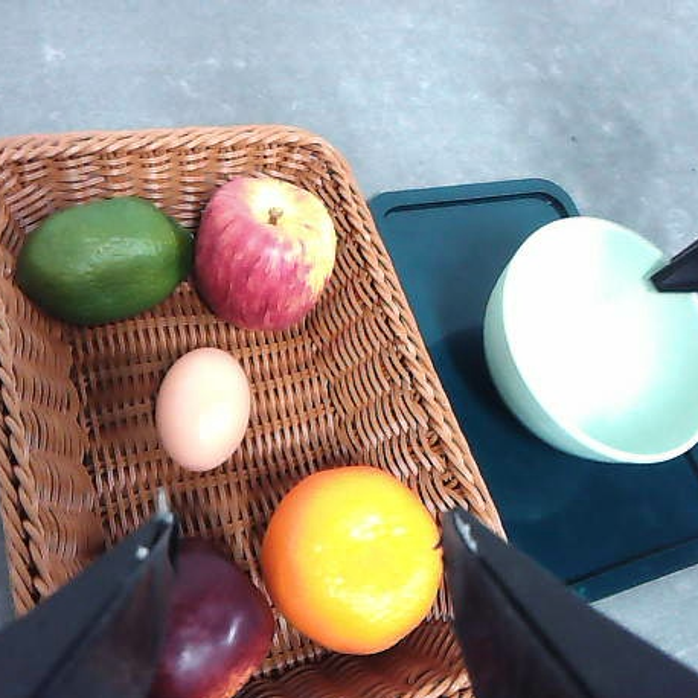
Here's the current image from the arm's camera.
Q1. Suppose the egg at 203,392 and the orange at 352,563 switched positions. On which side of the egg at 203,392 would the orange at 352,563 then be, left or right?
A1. left

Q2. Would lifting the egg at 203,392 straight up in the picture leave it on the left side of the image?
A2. yes

